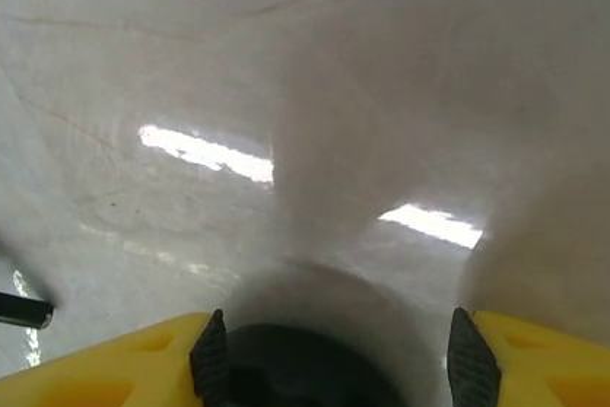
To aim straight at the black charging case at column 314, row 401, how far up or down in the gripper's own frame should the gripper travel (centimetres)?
down by 0.7 centimeters
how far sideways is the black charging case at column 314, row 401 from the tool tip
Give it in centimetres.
left by 0.3 centimeters
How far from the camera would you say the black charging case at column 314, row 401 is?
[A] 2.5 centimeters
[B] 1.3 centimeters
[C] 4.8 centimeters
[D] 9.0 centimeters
D
